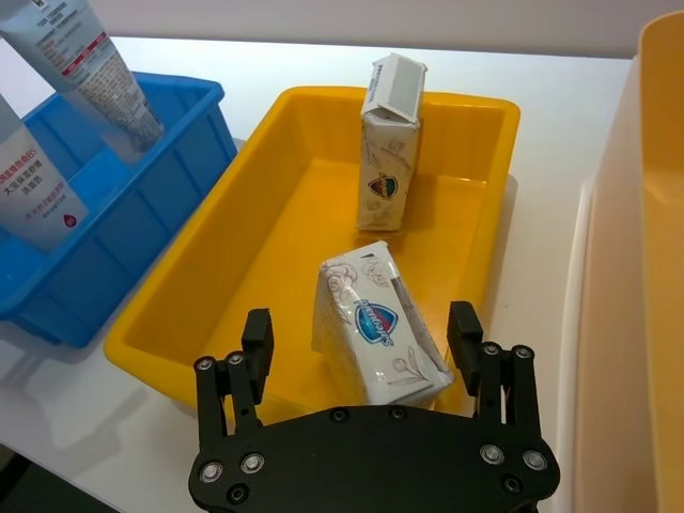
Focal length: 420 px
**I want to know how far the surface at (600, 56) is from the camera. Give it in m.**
0.417 m

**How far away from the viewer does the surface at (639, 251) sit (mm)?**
152 mm

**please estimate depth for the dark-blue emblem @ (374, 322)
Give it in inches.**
6.4 in

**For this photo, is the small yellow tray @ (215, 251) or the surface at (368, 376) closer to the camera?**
The surface at (368, 376)

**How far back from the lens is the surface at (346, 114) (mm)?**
326 mm

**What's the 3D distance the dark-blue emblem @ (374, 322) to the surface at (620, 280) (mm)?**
106 mm

